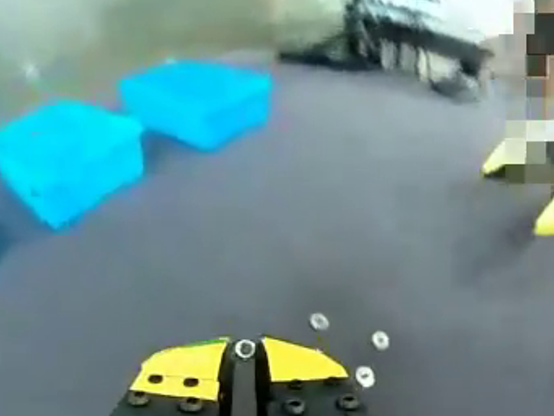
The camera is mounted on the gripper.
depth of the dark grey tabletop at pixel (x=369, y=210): 28.7 centimetres
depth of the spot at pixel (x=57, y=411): 13.2 centimetres
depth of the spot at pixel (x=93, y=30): 45.5 centimetres
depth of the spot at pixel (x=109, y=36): 48.8 centimetres
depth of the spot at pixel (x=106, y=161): 26.8 centimetres
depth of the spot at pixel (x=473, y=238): 26.0 centimetres
